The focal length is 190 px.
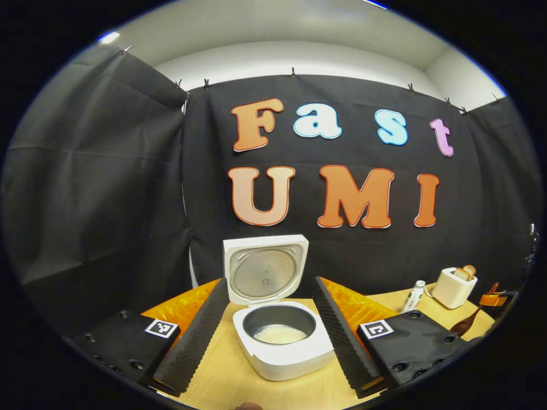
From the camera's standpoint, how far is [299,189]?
0.814m

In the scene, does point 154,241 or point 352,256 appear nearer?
point 154,241

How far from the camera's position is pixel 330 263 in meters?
0.784

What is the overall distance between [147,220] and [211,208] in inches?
13.29

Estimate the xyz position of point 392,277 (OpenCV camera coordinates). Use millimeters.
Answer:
(607, 413, 710)

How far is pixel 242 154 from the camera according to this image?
0.864 metres

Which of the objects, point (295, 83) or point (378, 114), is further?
point (295, 83)

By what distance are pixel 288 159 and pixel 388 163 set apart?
49.5 cm

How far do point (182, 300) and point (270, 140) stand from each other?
2.815 feet

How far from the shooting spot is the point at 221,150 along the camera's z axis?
87.7cm

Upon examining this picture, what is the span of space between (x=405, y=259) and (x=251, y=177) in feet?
2.985

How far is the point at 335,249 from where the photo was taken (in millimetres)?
780

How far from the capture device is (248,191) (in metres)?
0.854

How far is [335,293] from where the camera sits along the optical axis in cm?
11.4

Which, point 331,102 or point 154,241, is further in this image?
point 331,102

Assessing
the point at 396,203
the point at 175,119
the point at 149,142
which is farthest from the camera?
the point at 175,119

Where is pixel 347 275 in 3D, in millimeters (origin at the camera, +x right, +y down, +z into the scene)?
(355, 383, 764)

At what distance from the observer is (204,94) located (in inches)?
34.10

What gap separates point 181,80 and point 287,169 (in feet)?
3.460

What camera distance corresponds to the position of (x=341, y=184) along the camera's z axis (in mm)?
775

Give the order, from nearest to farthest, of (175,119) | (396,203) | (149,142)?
(149,142) < (396,203) < (175,119)

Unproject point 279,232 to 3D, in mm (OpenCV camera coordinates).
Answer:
(28, 146, 836)

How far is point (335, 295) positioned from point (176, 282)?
91.0 centimetres
